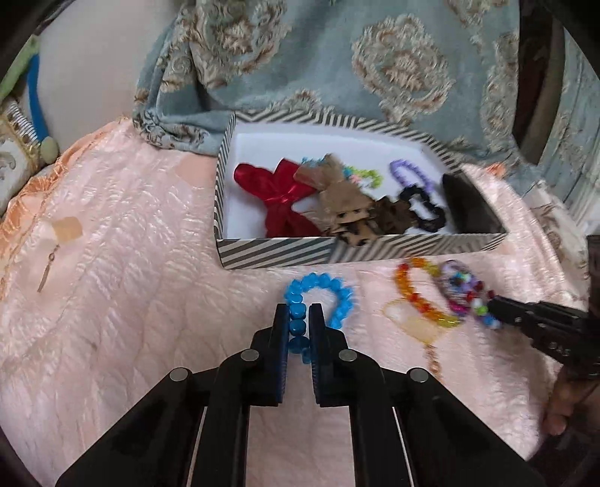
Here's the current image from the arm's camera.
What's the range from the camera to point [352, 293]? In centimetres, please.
~16.6 centimetres
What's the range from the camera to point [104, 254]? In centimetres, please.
~12.2 centimetres
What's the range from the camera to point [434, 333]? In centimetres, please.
~15.0 centimetres
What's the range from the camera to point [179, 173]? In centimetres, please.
~22.0 centimetres
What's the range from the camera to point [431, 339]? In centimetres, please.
~14.7 centimetres
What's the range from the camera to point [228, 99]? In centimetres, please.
~29.5 centimetres
